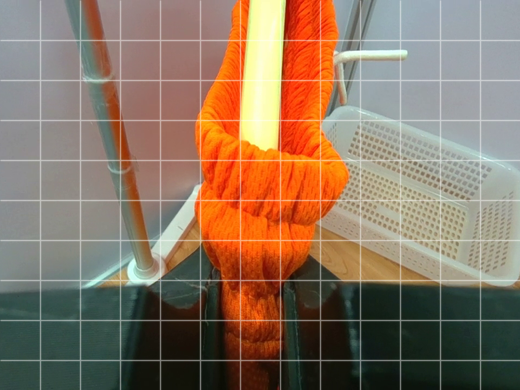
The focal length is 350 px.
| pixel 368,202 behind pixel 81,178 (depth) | 212 mm |
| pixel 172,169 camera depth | 568 mm |
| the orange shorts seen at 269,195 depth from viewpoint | 79 mm |
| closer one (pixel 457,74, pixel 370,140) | pixel 457,74 |
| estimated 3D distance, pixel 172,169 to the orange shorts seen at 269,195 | 512 mm |
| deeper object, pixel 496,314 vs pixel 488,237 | pixel 488,237 |
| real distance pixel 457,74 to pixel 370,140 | 185 mm |
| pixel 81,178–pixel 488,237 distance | 627 mm |
